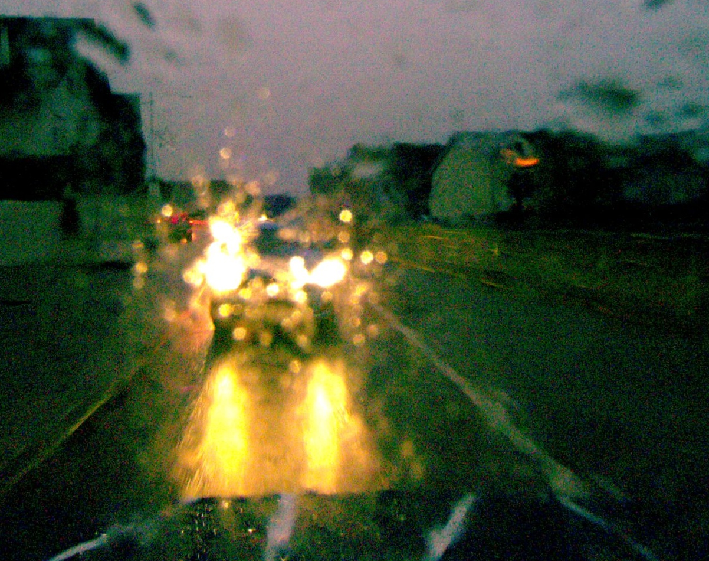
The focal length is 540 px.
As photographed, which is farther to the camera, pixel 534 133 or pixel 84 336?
pixel 534 133

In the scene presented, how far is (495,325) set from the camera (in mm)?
8623

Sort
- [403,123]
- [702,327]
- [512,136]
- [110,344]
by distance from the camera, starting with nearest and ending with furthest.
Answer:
[110,344] → [702,327] → [512,136] → [403,123]

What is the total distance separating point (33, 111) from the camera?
18.3 m

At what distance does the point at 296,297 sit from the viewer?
24.2ft

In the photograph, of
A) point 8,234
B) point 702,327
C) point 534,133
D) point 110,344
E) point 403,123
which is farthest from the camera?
point 403,123

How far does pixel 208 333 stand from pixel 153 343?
817 millimetres

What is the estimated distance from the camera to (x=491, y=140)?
50205mm

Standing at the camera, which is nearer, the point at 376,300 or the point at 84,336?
the point at 84,336

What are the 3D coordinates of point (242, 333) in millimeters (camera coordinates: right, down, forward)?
(-1663, 765, 7819)

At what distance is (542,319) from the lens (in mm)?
9198

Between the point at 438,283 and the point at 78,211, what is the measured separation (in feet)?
44.4

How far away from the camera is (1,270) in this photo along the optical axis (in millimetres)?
15906

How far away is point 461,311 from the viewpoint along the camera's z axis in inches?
386

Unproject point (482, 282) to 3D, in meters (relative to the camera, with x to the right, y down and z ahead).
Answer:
(2.96, 0.01, 13.30)

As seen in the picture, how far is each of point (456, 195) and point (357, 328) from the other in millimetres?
47661

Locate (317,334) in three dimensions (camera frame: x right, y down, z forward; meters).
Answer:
(-0.58, 0.76, 7.89)

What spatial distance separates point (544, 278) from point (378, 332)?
555 centimetres

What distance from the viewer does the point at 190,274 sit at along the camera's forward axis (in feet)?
54.6

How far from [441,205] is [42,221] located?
4525 centimetres

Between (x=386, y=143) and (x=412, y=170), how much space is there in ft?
22.2

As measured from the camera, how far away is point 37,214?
16.0 meters

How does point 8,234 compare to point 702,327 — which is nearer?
point 702,327
